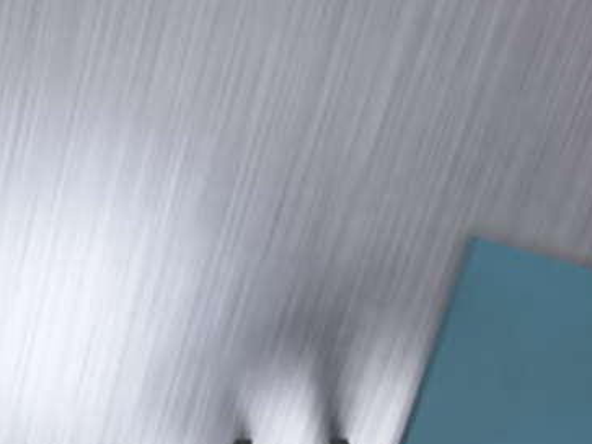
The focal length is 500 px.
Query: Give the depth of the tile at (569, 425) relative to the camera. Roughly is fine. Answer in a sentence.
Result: The distance from the camera to the tile at (569, 425) is 11 cm.
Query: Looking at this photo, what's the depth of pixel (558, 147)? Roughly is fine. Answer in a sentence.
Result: Pixel (558, 147) has a depth from the camera of 11 cm.
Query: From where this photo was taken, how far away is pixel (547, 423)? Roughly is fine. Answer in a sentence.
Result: Pixel (547, 423) appears at a camera distance of 11 cm.
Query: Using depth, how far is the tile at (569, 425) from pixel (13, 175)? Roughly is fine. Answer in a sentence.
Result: Taking depth into account, the tile at (569, 425) and pixel (13, 175) are 13 cm apart.
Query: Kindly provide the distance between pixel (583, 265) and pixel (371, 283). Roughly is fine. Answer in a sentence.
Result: As the crow flies, pixel (583, 265) to pixel (371, 283) is 5 cm.
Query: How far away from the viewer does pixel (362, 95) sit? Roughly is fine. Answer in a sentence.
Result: Measured from the camera, pixel (362, 95) is 11 cm away.
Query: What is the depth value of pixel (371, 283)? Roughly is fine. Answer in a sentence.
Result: From the lens, pixel (371, 283) is about 11 cm away.
